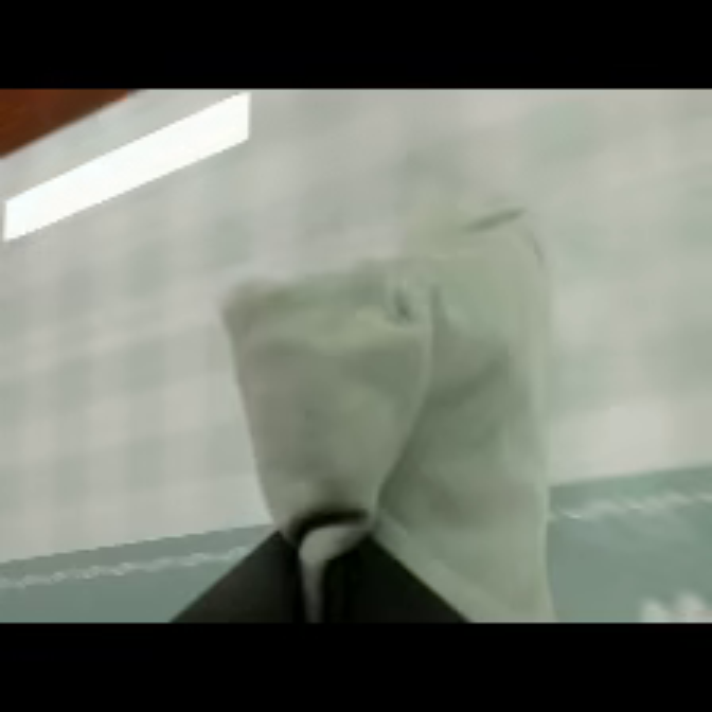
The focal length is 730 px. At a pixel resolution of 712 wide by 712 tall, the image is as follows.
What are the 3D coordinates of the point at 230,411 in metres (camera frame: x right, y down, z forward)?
(-0.057, 0.011, 0.527)

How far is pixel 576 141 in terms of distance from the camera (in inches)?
16.89

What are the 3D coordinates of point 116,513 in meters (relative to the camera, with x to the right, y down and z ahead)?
(-0.149, 0.091, 0.565)

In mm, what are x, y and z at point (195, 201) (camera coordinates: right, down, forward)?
(-88, -151, 564)

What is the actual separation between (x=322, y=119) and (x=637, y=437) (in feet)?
0.987

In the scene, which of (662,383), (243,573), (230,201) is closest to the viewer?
(243,573)

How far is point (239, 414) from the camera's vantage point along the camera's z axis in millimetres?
523

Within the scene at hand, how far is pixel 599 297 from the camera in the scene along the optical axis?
0.412m

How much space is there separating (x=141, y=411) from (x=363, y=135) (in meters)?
0.263

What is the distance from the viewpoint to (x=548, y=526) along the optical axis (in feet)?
1.356

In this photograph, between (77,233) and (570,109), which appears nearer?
(570,109)

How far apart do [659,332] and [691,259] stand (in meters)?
0.042

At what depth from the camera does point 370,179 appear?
19.41 inches

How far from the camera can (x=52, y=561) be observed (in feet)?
1.939

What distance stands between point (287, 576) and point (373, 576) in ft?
0.059

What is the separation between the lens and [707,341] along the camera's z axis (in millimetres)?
383

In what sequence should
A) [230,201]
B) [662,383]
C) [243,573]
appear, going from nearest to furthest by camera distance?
[243,573]
[662,383]
[230,201]

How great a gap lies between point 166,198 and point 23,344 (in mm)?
188

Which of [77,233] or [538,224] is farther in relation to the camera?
[77,233]

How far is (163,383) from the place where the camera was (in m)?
0.560

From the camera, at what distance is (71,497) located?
59.0 cm

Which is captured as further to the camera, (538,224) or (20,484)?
(20,484)

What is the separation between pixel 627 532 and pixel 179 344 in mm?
336
